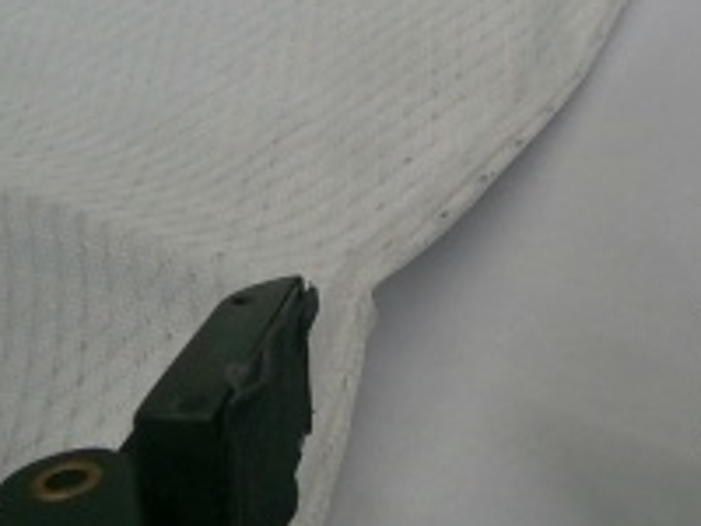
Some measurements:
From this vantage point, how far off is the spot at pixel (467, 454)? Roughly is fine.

0.14 metres

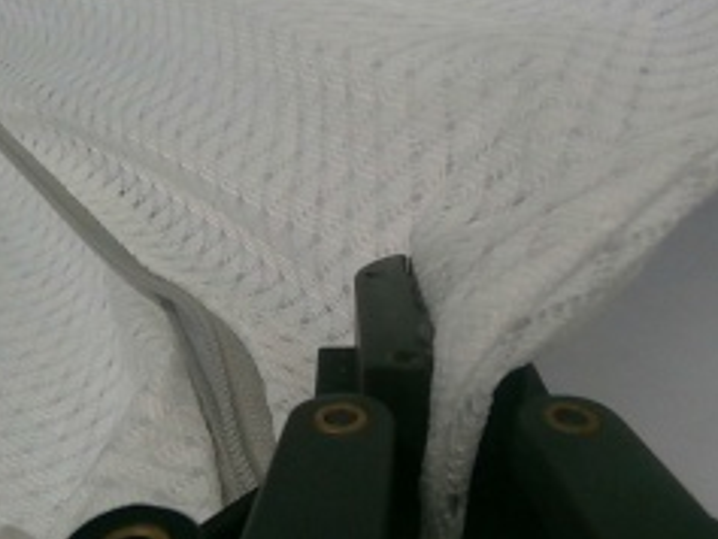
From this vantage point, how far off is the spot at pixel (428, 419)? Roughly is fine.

0.08 metres

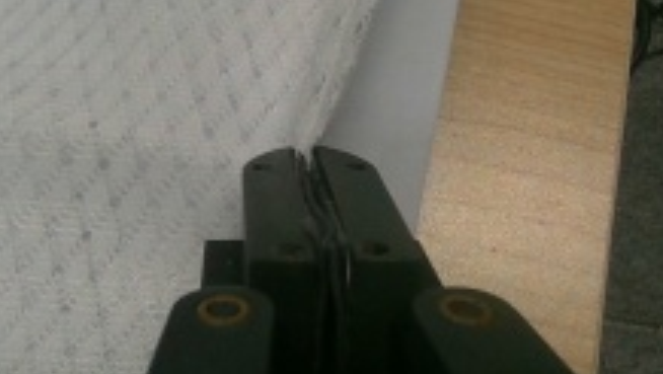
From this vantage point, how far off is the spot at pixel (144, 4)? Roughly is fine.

0.13 metres

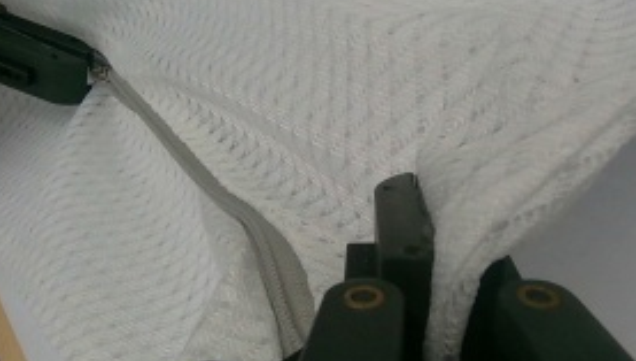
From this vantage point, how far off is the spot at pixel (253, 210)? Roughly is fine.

0.17 metres

